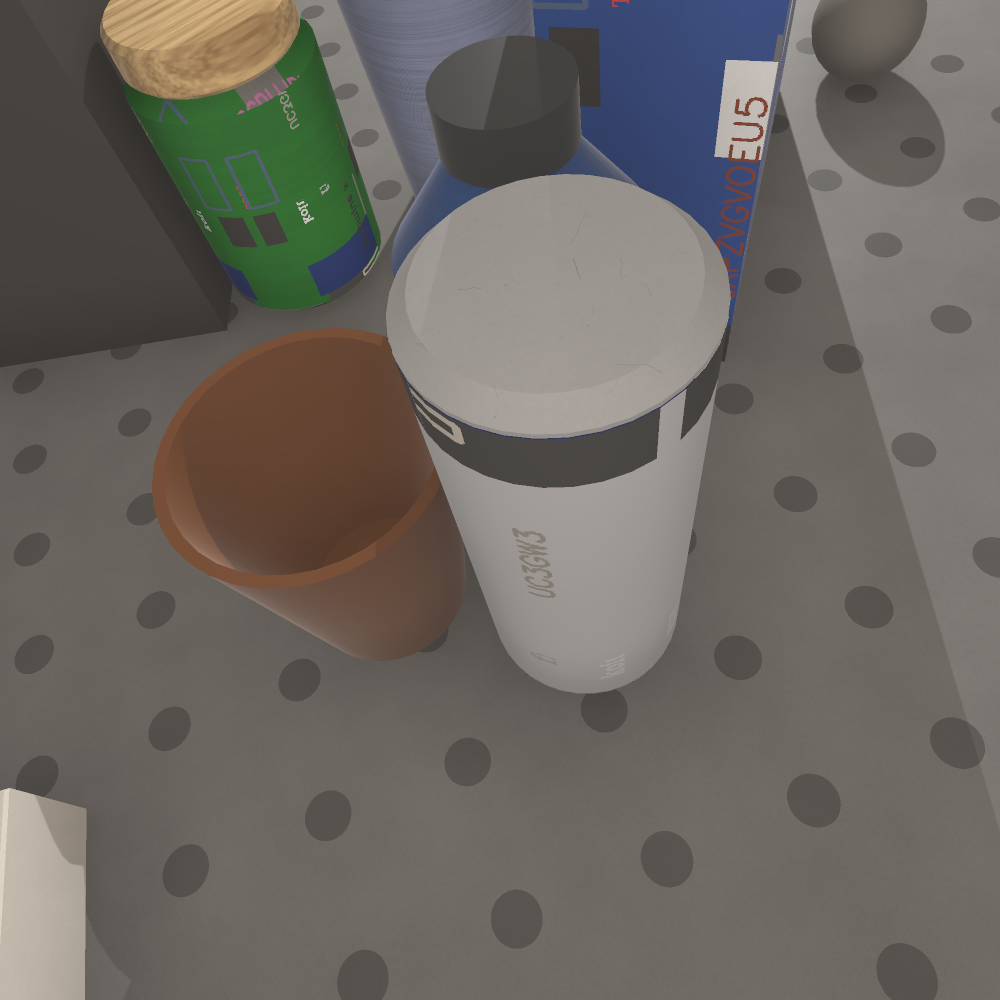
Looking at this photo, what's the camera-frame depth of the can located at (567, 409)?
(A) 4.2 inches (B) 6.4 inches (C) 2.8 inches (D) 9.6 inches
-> A
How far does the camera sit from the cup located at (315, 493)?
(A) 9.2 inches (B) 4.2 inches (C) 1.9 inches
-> A
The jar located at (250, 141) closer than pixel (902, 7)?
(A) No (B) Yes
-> B
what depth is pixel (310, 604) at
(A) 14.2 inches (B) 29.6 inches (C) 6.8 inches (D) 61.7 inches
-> C
